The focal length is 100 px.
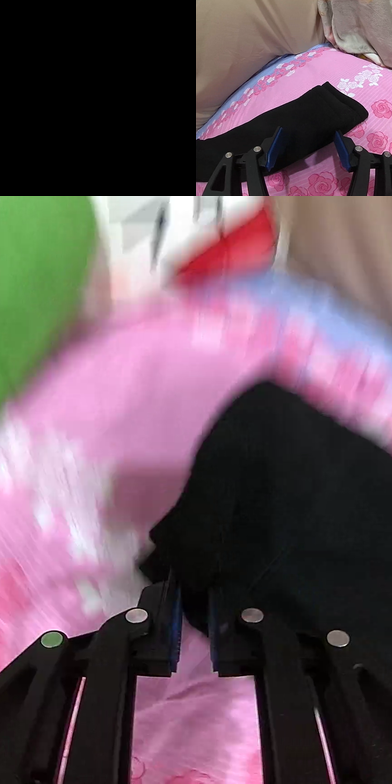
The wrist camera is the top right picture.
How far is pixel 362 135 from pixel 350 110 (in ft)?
0.130

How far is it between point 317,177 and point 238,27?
511 millimetres

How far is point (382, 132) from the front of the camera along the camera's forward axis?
9.1 centimetres

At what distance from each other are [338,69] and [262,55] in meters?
0.350

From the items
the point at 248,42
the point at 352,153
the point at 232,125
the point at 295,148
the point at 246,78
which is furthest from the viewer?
the point at 246,78

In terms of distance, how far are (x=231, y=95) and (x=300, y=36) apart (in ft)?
1.582

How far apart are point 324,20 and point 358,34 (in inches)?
5.71

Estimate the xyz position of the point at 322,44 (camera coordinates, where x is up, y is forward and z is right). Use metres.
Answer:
(0.260, 0.433, 0.131)

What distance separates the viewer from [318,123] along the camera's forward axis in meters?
0.134

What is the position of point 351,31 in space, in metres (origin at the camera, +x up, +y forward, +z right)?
(0.237, 0.258, 0.189)

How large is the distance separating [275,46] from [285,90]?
0.268 m

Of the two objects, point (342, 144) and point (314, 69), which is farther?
point (314, 69)

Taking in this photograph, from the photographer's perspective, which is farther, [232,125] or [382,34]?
[232,125]

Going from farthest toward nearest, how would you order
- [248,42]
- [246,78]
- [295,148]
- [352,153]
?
[246,78]
[248,42]
[295,148]
[352,153]

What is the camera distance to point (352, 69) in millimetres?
218

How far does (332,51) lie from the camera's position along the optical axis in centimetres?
33.9

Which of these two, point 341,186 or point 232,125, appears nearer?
point 341,186

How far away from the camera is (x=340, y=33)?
291mm

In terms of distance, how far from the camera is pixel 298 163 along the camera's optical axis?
121 millimetres

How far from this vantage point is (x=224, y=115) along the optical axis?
1.372 ft

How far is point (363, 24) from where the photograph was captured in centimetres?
20.4

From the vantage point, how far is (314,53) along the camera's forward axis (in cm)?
38.0

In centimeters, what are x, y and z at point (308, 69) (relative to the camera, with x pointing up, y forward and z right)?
(9.1, 31.6, 4.5)
